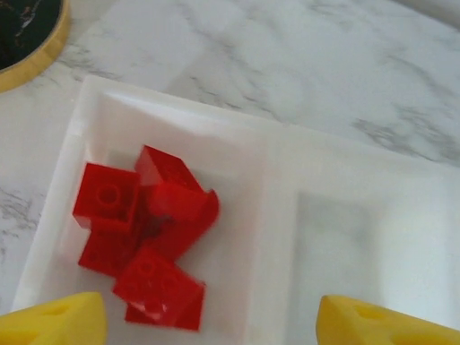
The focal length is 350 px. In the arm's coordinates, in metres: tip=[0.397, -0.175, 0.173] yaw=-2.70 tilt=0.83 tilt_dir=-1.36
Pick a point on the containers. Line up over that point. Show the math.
Containers: at (276, 222)
Going straight down, the gripper lands at: (164, 308)
Gap right in the image ≈ 0.056 m
Gap up in the image ≈ 0.046 m
Image right, in the arm's axes = (cos(yaw), sin(yaw)) = (cos(-2.70), sin(-2.70)) = (-0.904, -0.427)
Image up, in the arm's axes = (-sin(yaw), cos(yaw)) = (0.427, -0.904)
Move = gap right × image right + gap up × image up = 0.056 × (-0.904, -0.427) + 0.046 × (0.427, -0.904) = (-0.031, -0.065) m
Target = tip + move = (0.397, -0.175) + (-0.031, -0.065) = (0.366, -0.240) m
Distance to move = √((-0.031)² + (-0.065)²) = 0.072 m
Already lined up (within 0.02 m)? 0.072 ≥ 0.02, so no
